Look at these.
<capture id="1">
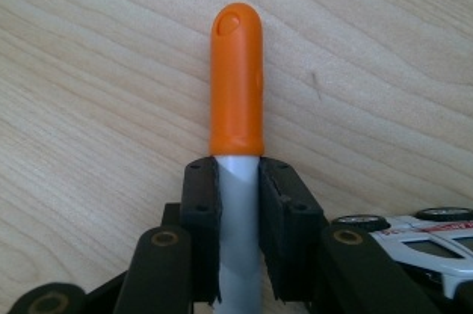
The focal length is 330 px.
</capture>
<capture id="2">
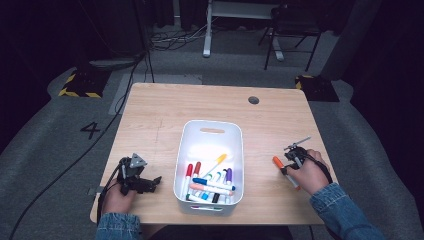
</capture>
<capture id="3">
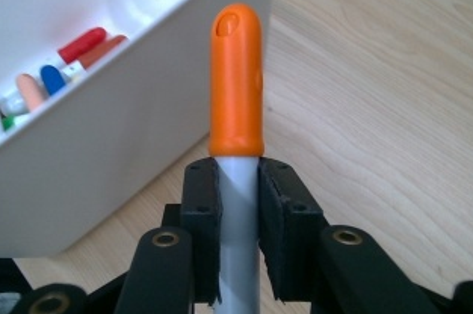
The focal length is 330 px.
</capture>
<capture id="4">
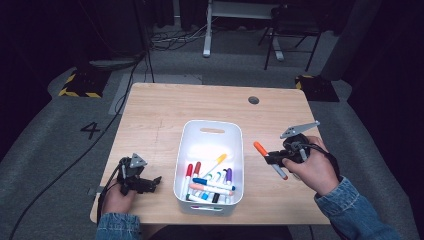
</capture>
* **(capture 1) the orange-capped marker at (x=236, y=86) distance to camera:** 3.3 in
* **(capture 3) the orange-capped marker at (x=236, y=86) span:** 1.7 in
